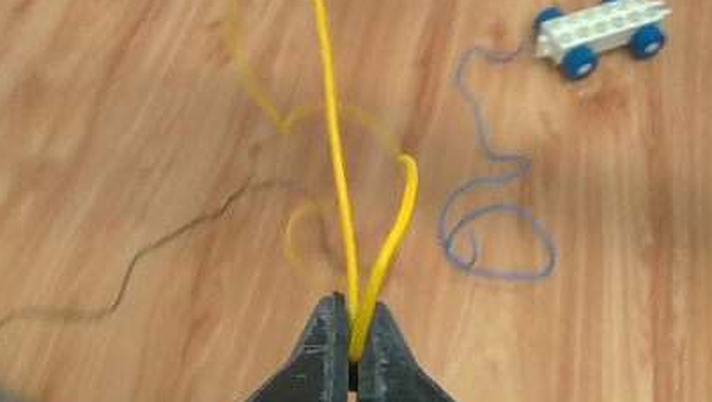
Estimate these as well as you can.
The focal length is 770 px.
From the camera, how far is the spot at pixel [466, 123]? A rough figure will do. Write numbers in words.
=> sixty centimetres
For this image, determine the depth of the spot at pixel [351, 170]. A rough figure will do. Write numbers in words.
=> fifty-seven centimetres
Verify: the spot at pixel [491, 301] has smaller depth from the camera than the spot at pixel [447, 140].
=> yep
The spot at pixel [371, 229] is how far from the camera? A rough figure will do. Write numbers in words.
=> fifty-four centimetres
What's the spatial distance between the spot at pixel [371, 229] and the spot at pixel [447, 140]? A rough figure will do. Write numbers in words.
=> ten centimetres
